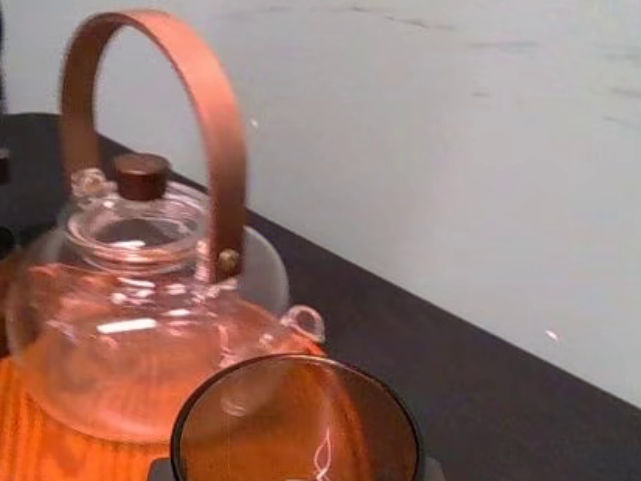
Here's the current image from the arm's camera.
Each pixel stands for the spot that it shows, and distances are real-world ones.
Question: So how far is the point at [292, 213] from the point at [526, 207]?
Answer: Approx. 0.210 metres

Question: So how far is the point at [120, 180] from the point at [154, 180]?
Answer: Approx. 0.016 metres

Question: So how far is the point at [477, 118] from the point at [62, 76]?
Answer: Approx. 0.241 metres

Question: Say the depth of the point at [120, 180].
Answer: Approx. 0.274 metres

